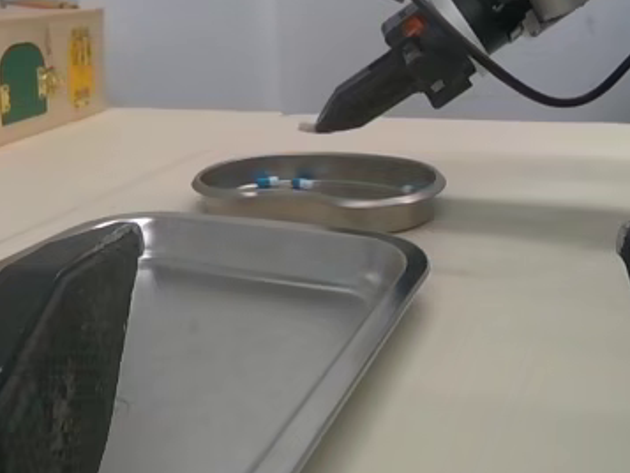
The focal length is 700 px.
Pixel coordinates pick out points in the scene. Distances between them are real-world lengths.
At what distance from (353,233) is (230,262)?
0.08 metres

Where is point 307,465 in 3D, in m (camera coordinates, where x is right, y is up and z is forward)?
(-0.002, -0.078, 0.247)

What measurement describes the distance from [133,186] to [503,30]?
0.31m

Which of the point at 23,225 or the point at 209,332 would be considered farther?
the point at 23,225

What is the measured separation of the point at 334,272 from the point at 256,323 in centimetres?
5.8

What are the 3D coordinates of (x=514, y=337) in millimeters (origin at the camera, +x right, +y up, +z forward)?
(92, -46, 323)

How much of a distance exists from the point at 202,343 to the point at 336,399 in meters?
0.10

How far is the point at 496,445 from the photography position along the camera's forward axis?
25.5 cm

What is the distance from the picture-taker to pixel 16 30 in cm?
68.9

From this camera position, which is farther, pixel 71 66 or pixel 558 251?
pixel 71 66

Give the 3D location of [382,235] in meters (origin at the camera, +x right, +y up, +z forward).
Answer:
(0.036, 0.001, 0.371)

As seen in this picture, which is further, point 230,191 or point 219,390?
point 230,191

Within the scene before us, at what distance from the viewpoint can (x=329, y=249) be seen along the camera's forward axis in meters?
0.39

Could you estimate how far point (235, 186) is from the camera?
1.691 ft

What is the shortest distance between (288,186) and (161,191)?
4.21 inches

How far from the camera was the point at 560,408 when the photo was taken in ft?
0.90

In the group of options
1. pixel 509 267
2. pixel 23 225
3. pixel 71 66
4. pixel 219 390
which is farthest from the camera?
pixel 71 66

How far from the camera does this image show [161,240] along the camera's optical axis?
42.9 cm

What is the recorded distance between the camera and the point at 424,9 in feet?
1.27

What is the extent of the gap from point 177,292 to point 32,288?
311 mm

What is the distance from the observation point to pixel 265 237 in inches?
15.71

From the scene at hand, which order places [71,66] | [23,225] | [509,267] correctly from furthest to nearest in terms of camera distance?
[71,66] → [23,225] → [509,267]

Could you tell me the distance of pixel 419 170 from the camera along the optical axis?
49.9 centimetres
